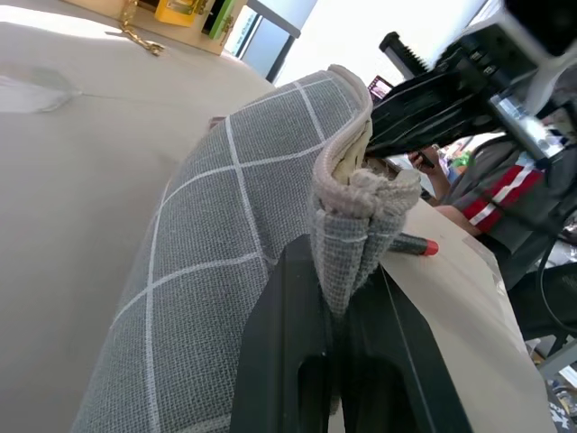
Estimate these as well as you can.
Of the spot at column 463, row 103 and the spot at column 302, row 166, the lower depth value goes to the spot at column 302, row 166.
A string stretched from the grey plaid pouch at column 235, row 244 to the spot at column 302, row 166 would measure 4 centimeters.
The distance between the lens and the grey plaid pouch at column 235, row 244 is 10 centimeters.
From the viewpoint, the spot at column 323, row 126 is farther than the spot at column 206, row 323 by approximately 4 centimeters.
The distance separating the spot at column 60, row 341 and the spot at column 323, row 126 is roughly 11 centimeters.
